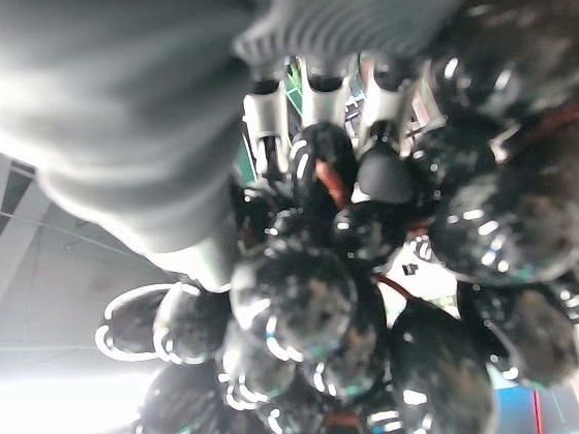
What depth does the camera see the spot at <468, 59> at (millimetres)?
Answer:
I'd say 75 mm.
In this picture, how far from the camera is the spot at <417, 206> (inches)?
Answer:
I'd estimate 3.0 in.
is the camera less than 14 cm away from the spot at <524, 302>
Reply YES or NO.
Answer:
YES
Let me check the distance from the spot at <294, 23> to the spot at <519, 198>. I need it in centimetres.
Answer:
I get 5.7 cm.
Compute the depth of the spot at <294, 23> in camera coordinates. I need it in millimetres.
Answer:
55 mm from the camera.
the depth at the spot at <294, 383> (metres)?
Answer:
0.076 m or so.
